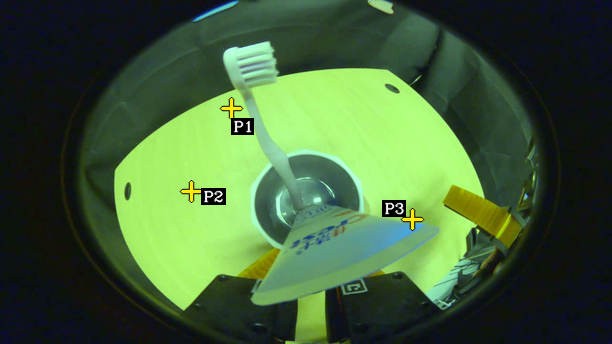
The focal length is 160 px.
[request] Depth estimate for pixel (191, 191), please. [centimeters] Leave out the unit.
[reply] 20.9
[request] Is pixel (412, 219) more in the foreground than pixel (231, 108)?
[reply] Yes
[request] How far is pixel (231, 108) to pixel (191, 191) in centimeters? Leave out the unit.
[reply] 20.9
